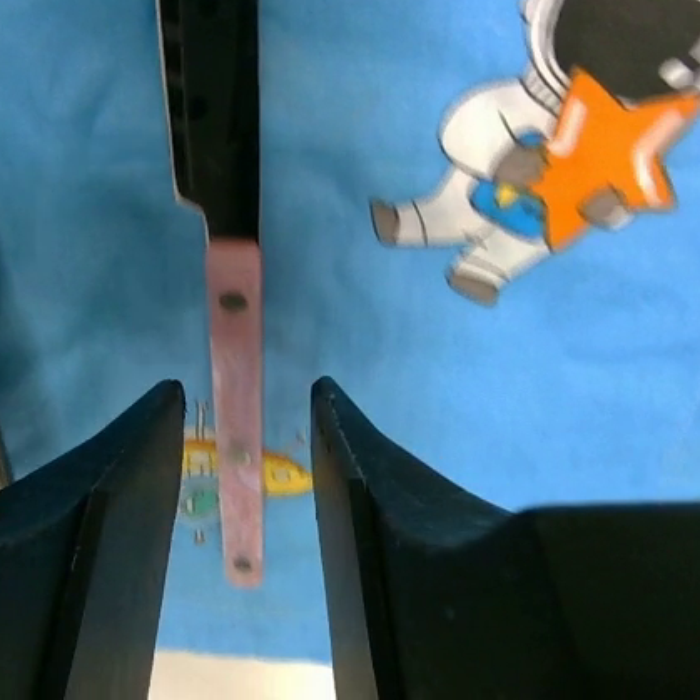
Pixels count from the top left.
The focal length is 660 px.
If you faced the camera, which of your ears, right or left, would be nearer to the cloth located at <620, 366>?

left

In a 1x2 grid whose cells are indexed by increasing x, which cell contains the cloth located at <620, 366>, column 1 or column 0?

column 1

